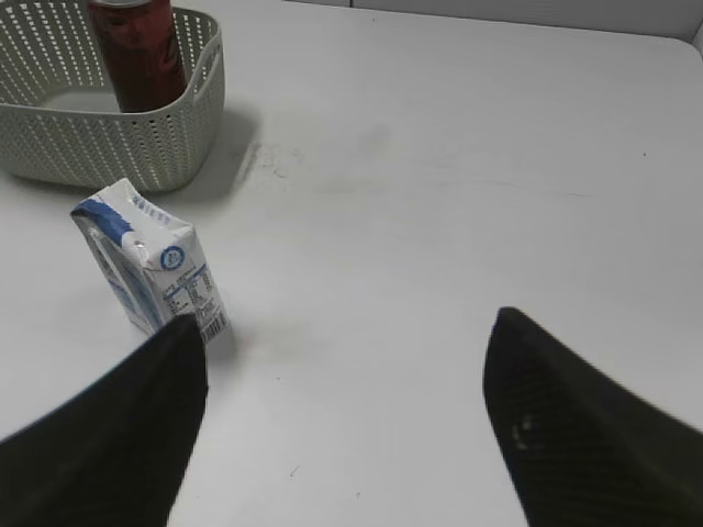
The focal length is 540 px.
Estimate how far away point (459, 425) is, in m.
0.311
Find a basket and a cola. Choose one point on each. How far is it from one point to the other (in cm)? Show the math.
Basket: pixel (133, 148), depth ≈ 39.2 cm
Cola: pixel (137, 56), depth ≈ 38.5 cm
Difference in the image plane ≈ 6.4 cm
Depth difference = 39.2 − 38.5 = 0.7 cm
Distance = √(difference in the image plane² + depth difference²) = √(6.4² + 0.7²) = 6.4 cm
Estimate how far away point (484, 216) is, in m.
0.423
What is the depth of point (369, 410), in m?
0.317
